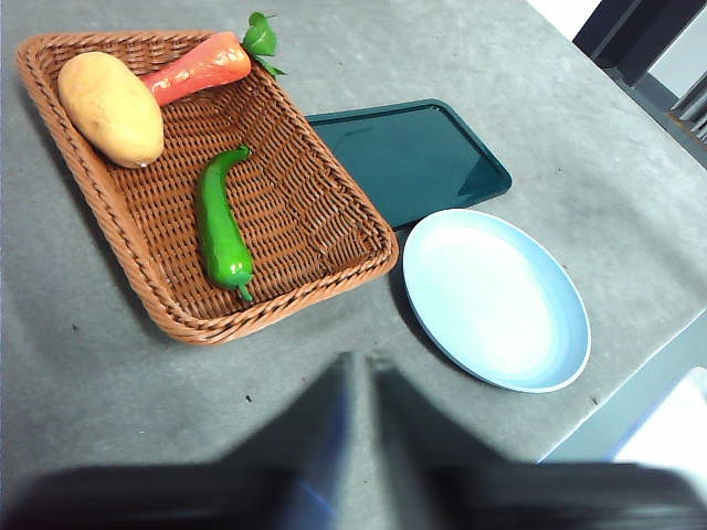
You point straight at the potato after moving 17.8 centimeters to the left and 5.1 centimeters up.
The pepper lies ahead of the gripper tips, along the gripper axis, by 24.0 centimeters.
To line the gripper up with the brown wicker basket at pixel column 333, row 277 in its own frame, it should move 2.0 centimeters to the left and 5.8 centimeters down.
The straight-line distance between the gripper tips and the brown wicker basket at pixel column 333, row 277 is 21.7 centimeters.
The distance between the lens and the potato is 36.0 centimeters.
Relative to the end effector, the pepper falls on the left.
